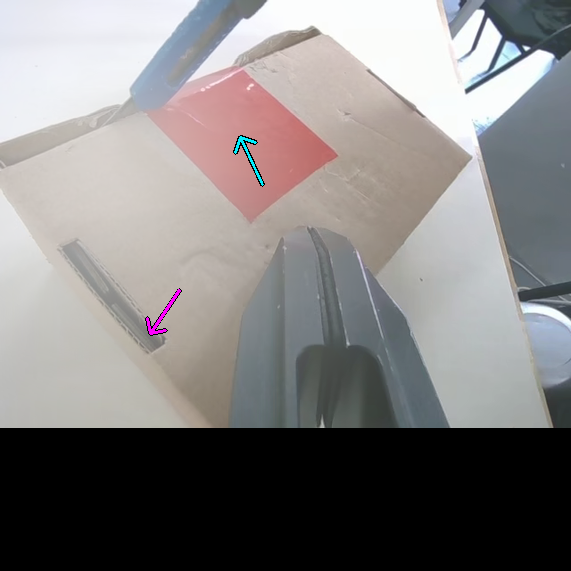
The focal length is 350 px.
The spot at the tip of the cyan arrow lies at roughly 11.9 cm from the camera.
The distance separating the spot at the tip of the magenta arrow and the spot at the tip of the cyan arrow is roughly 6.8 cm.
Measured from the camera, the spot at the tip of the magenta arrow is 8.1 cm away.
